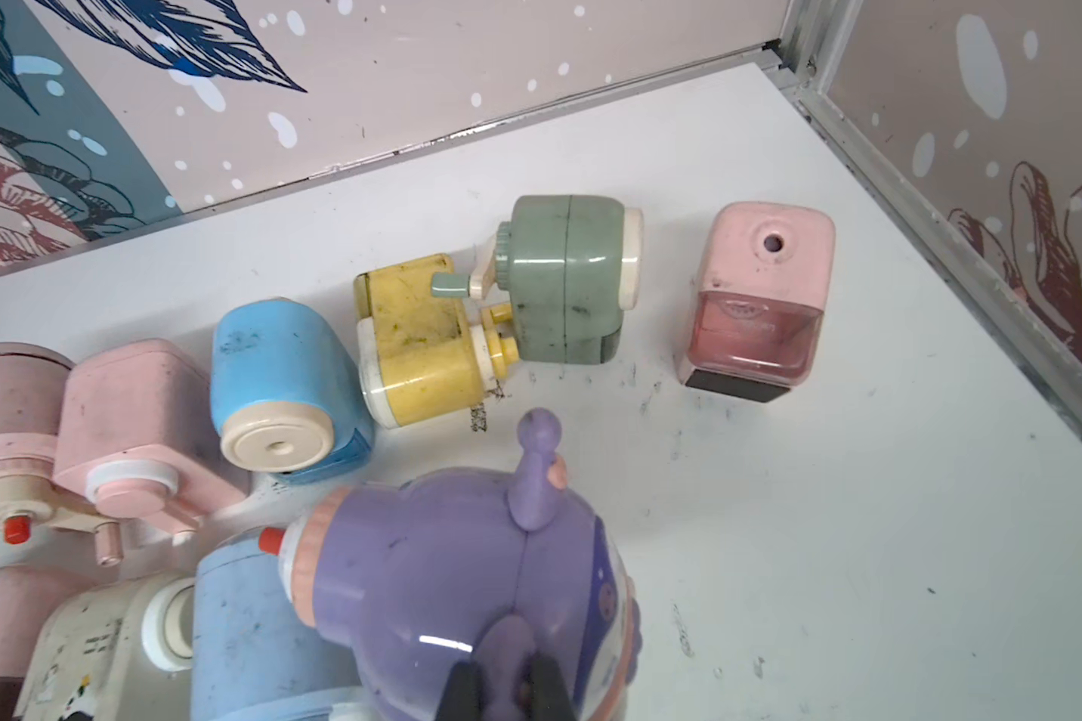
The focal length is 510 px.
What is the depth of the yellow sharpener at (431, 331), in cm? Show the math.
Actual span: about 8.6 cm
Edges: (414, 261), (452, 411)
Span in pixels = sqrt((452 - 414)^2 + (411 - 261)^2) = 155 px
Distance from the camera = focal length * actual span / span in pixels = 510 * 8.6 / 155 = 28.3 cm
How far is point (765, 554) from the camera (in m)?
0.245
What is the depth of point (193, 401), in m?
0.253
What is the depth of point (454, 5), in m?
0.383
